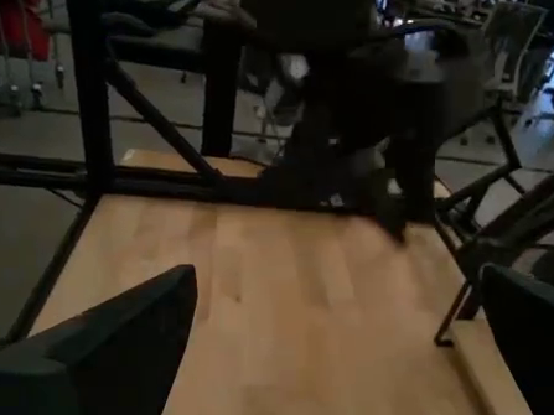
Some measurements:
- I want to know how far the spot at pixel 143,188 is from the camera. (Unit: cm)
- about 79.1 cm
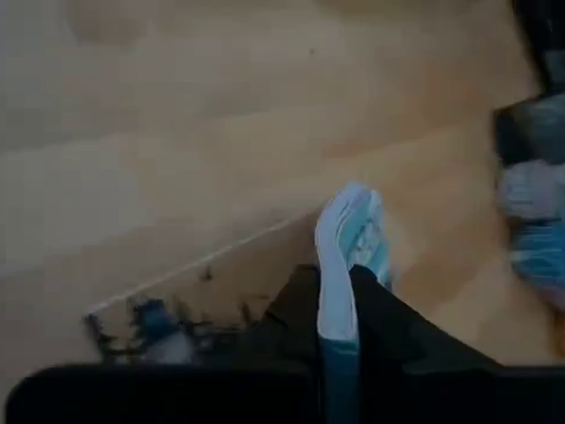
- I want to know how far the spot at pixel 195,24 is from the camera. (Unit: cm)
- about 21.8 cm
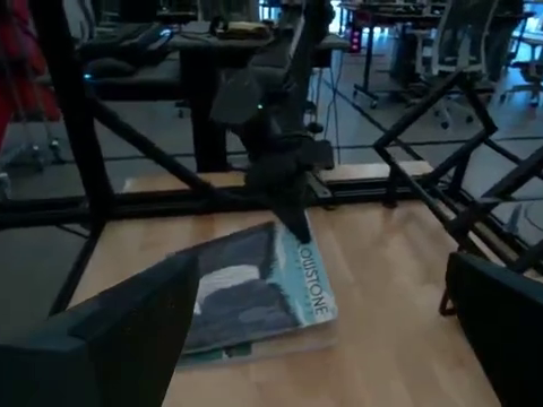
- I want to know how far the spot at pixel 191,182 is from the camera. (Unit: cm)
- about 74.3 cm
